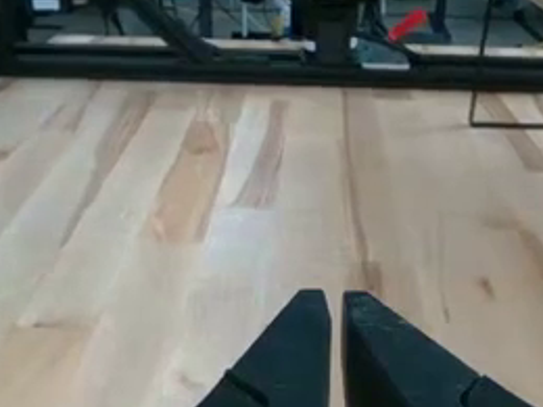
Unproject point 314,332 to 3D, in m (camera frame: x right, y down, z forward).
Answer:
(0.006, 0.017, 0.087)

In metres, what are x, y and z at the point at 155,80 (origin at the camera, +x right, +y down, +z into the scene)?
(-0.126, -0.134, 0.745)

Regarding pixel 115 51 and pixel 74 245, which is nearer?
pixel 74 245

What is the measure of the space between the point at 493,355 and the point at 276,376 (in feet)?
0.996

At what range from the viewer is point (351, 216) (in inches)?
18.95

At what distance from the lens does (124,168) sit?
0.544m

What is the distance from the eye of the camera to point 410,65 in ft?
2.417

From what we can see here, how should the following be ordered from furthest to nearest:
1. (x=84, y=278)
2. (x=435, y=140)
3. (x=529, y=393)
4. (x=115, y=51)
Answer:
(x=115, y=51) > (x=435, y=140) > (x=84, y=278) > (x=529, y=393)

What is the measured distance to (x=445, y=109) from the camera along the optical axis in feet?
2.216

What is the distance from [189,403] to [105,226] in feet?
0.591

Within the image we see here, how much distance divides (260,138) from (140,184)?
127 millimetres

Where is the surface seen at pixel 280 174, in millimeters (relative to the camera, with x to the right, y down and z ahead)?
(8, -23, 540)

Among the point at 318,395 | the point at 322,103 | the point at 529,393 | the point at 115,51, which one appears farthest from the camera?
the point at 115,51

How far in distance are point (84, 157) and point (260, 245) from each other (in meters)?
0.199

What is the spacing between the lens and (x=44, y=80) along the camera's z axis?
29.24 inches

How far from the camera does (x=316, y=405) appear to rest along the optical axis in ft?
0.225

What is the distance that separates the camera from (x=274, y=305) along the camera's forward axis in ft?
1.268

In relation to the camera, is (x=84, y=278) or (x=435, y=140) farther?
(x=435, y=140)

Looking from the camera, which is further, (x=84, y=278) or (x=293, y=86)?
(x=293, y=86)

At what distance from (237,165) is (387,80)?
0.254 m

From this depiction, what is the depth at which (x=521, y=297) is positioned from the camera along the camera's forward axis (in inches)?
15.53

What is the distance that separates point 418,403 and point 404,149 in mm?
530

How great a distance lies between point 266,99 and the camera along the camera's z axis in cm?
69.6
